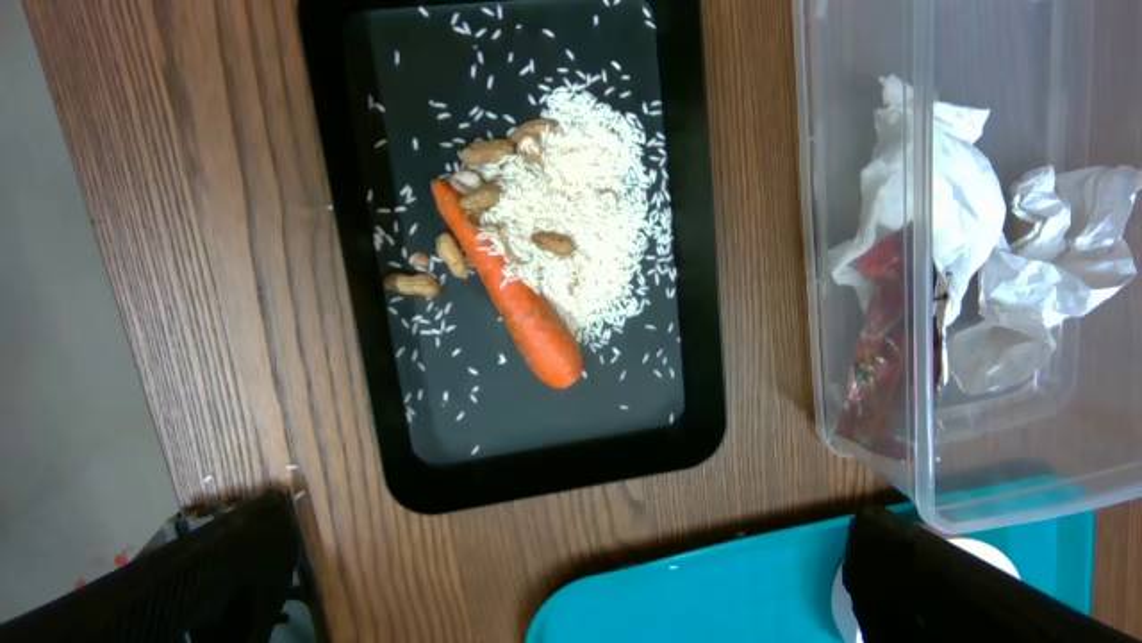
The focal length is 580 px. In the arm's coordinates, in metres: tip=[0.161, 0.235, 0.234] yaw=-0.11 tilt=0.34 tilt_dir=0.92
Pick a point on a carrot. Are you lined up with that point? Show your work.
Carrot: at (545, 342)
Spot straight below the gripper: (495, 314)
Gap right in the image: about 0.026 m
Gap up in the image: about -0.012 m
Image right, in the arm's axes = (cos(yaw), sin(yaw)) = (cos(-0.11), sin(-0.11)) = (0.994, -0.110)
Image up, in the arm's axes = (-sin(yaw), cos(yaw)) = (0.110, 0.994)
Move = gap right * image right + gap up * image up = 0.026 * (0.994, -0.110) + (-0.012) * (0.110, 0.994) = (0.025, -0.015) m
Goal = tip + move = (0.161, 0.235) + (0.025, -0.015) = (0.186, 0.220) m
Length of the move = sqrt(0.025^2 + (-0.015)^2) = 0.029 m
Lined up (within 0.02 m)? 0.029 >= 0.02, so no
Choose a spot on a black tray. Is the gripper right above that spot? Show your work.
Black tray: at (541, 440)
Spot straight below the gripper: (495, 314)
Gap right in the image: about 0.027 m
Gap up in the image: about -0.077 m
Image right, in the arm's axes = (cos(yaw), sin(yaw)) = (cos(-0.11), sin(-0.11)) = (0.994, -0.110)
Image up, in the arm's axes = (-sin(yaw), cos(yaw)) = (0.110, 0.994)
Move = gap right * image right + gap up * image up = 0.027 * (0.994, -0.110) + (-0.077) * (0.110, 0.994) = (0.018, -0.080) m
Goal = tip + move = (0.161, 0.235) + (0.018, -0.080) = (0.179, 0.155) m
Length of the move = sqrt(0.018^2 + (-0.080)^2) = 0.082 m
Lined up (within 0.02 m)? 0.082 >= 0.02, so no
